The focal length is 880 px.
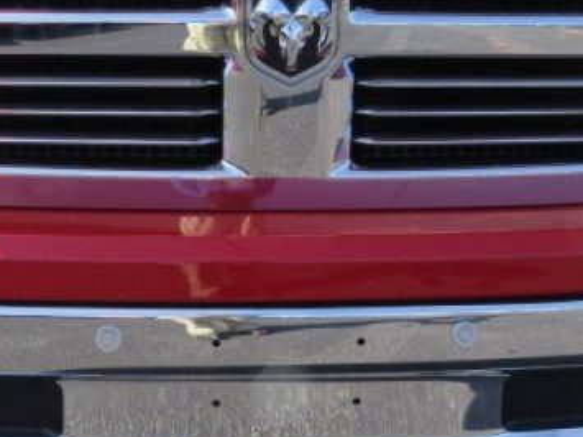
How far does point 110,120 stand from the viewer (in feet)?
4.91

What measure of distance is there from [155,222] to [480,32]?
66 cm

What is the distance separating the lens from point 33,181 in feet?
4.82

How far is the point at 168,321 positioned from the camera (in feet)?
4.59

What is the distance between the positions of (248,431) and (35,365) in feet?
1.16

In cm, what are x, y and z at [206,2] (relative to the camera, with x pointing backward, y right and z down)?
(-146, -15, -37)

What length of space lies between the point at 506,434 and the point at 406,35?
0.68 meters

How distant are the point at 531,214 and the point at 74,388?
81cm

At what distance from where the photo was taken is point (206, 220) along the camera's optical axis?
1.45m

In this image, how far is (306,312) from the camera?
1.42 m

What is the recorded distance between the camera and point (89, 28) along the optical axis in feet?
4.80

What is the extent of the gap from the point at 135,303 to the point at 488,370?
58 centimetres

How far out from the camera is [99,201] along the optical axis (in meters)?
1.47

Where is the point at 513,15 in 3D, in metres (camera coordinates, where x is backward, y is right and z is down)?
(-1.58, 0.40, -0.37)

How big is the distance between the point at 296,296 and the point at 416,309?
196mm

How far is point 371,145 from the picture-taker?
1539 millimetres

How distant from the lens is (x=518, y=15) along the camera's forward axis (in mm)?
1584

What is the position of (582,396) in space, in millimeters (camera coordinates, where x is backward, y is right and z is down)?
(-1563, 490, 296)
